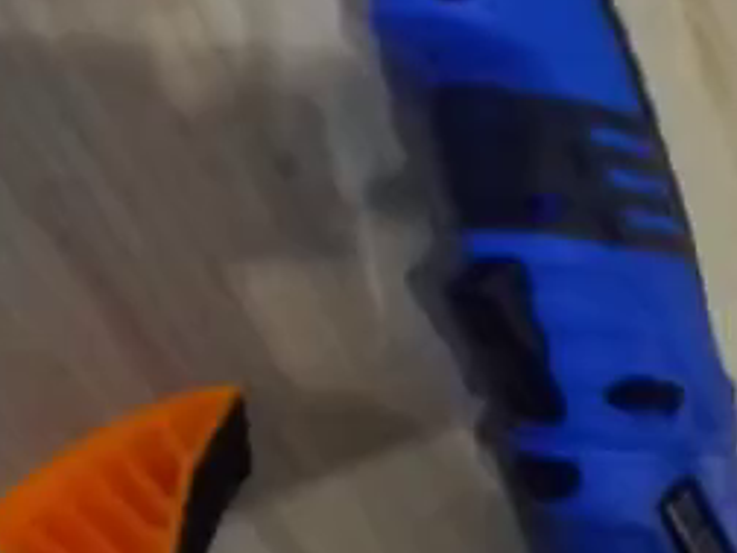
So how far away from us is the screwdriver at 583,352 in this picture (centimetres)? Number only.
19.6

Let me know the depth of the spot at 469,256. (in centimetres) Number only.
18.5

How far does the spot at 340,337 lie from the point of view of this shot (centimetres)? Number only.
21.0

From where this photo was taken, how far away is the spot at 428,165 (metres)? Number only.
0.209

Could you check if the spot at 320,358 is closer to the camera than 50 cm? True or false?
True.

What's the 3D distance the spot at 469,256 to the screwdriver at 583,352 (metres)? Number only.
0.031

